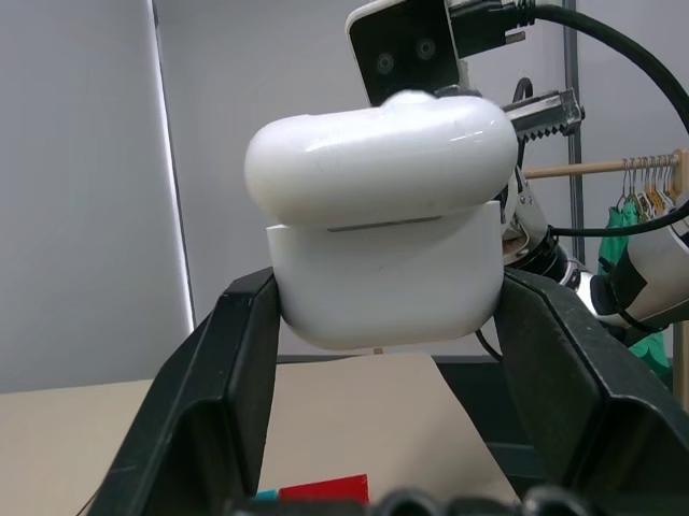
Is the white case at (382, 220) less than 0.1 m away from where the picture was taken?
yes
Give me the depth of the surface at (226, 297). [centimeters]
8.5 cm
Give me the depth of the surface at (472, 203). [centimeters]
7.9 cm
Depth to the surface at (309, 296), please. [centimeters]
9.1 cm
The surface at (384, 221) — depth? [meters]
0.081 m
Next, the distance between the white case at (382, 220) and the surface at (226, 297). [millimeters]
34 mm
